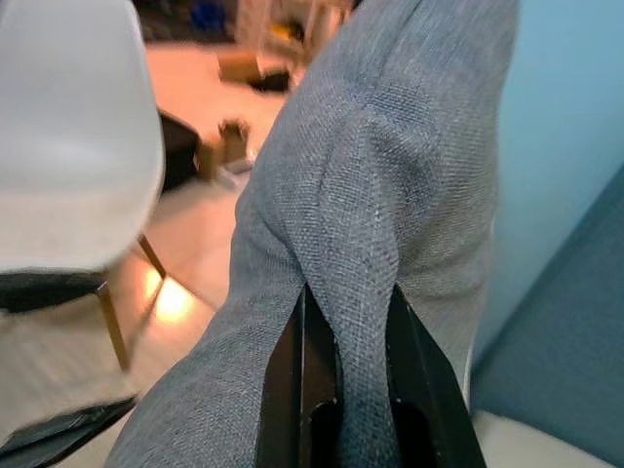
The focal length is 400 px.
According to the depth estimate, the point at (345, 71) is one hundred eight millimetres from the camera.
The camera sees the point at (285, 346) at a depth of seventy-five millimetres.
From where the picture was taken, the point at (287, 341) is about seventy-six millimetres away.
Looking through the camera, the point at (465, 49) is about one hundred nine millimetres away.
